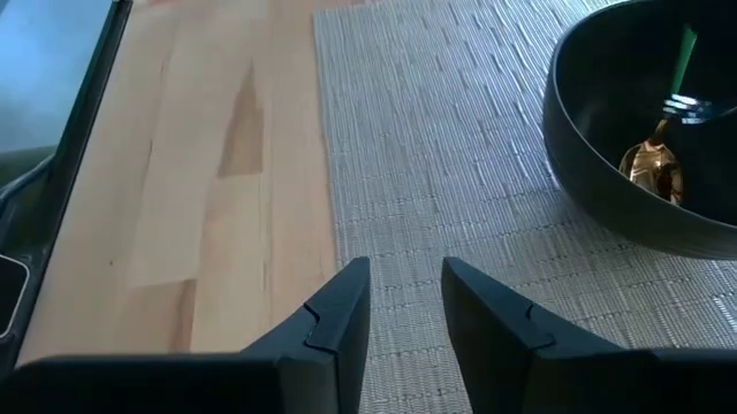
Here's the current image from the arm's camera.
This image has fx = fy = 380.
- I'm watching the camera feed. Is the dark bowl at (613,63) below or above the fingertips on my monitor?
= Above.
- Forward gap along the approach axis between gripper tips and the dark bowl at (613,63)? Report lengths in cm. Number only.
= 13.4
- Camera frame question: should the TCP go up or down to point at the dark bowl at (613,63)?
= up
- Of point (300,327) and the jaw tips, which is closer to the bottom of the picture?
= Point (300,327).
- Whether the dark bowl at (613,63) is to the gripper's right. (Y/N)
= Y.
